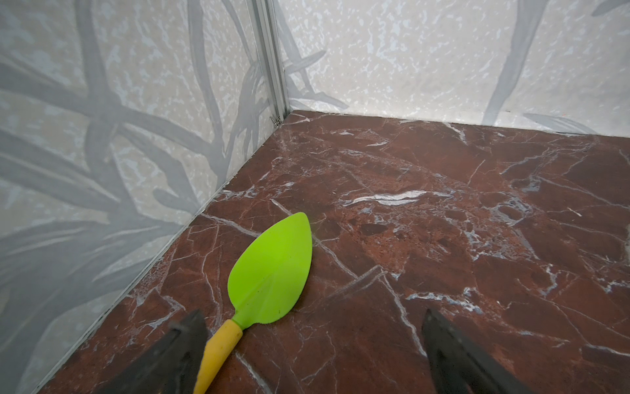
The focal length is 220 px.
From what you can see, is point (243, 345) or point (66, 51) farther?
point (66, 51)

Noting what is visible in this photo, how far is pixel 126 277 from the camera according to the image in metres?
0.272

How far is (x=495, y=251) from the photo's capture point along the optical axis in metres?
0.204

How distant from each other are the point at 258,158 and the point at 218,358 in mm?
252

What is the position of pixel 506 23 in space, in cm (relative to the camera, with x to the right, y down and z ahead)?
(25.9, -21.6, 29.6)

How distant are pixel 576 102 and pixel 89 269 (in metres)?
0.656

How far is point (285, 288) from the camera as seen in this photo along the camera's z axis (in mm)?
193

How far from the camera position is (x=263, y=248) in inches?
8.62

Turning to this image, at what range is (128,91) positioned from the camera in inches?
9.51

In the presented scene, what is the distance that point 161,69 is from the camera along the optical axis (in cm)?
26.9

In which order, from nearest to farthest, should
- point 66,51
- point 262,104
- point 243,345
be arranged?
point 243,345 → point 66,51 → point 262,104

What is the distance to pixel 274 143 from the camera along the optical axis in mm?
371

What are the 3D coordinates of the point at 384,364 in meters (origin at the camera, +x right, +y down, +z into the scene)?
(0.050, 0.111, 0.156)

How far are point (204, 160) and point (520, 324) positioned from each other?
401 millimetres

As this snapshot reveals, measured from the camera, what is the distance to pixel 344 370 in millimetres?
156

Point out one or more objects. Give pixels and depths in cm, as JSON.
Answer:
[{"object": "green-bladed trowel", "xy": [273, 269], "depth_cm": 20.6}]

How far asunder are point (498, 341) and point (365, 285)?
0.098m

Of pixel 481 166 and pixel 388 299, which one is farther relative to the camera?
pixel 481 166
